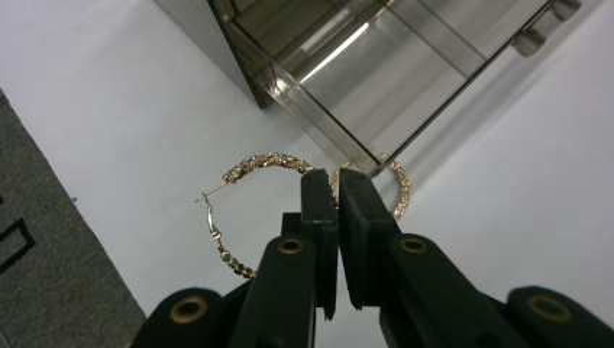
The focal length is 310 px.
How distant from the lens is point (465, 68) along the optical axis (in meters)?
0.19

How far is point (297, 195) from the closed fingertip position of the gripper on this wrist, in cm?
6.8

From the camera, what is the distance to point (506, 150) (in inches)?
6.86

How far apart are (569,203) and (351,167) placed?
4.53 inches

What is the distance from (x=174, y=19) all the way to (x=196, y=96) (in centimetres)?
6.5

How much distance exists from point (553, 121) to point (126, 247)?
0.832 feet

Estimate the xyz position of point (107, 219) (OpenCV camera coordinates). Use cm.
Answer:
(-11.7, 2.7, 18.5)

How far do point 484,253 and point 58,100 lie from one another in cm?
27.8

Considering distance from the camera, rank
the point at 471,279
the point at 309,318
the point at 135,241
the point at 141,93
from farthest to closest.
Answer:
the point at 141,93, the point at 135,241, the point at 471,279, the point at 309,318

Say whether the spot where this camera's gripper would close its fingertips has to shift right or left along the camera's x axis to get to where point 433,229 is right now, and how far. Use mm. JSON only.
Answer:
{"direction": "right", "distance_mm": 58}

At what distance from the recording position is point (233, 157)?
18.7 centimetres

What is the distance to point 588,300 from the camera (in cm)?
15.2

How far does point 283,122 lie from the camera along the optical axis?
0.19 metres

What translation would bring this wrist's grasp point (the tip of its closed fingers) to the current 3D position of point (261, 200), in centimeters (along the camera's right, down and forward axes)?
(-3.6, 0.9, 6.7)

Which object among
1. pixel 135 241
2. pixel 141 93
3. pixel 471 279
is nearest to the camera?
pixel 471 279

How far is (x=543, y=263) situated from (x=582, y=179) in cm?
5.1

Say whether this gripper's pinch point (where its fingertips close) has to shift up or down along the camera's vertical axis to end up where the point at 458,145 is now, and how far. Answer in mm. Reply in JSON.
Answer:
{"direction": "up", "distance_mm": 22}

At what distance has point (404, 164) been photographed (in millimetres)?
178

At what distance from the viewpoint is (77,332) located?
79.7cm

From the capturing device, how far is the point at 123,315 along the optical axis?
2.619 ft

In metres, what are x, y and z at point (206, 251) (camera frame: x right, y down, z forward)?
(-0.055, 0.043, 0.174)

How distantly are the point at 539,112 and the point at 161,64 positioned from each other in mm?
237

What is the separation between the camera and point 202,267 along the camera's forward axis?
0.17 metres

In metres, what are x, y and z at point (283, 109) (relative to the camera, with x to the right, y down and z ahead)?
(-0.014, -0.039, 0.192)

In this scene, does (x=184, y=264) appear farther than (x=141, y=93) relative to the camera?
No

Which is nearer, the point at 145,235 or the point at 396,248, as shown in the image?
the point at 396,248
